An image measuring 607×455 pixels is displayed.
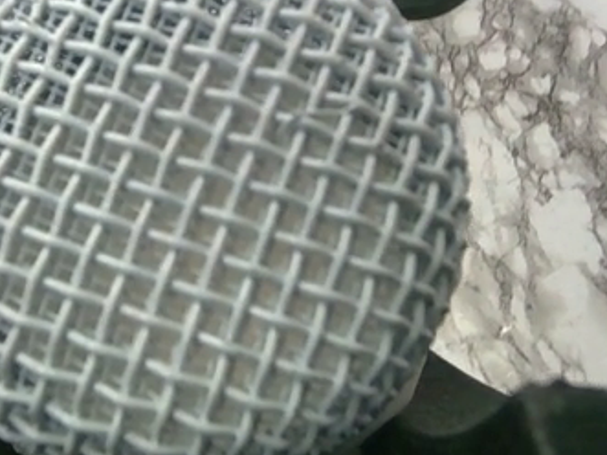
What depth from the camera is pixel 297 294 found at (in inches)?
2.45

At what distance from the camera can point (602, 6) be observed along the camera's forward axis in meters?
0.586

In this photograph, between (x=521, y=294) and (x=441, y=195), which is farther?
(x=521, y=294)

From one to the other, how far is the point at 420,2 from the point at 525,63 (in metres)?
0.104

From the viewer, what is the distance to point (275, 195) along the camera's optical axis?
0.062m

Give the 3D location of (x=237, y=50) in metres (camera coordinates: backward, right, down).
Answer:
(-0.062, -0.006, -0.016)

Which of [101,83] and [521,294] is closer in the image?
[101,83]

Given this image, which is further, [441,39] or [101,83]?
[441,39]

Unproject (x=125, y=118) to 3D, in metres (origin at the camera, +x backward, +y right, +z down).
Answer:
(-0.060, -0.015, -0.009)

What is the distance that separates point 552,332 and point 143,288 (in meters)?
0.459

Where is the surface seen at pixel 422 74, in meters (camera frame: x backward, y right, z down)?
(-0.066, 0.011, -0.014)

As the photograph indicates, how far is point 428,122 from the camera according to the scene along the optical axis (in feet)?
0.215

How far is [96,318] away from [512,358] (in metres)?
0.453

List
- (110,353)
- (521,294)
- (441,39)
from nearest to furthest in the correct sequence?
(110,353), (521,294), (441,39)

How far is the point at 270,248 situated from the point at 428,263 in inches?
0.58

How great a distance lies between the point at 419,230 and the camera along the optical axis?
0.065m

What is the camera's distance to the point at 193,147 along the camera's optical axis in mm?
61

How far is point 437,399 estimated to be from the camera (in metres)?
0.077

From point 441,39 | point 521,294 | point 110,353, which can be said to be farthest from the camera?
point 441,39

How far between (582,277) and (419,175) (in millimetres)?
463

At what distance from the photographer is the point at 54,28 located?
0.061m

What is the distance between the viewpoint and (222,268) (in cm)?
6.1

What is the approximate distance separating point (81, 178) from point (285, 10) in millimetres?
23
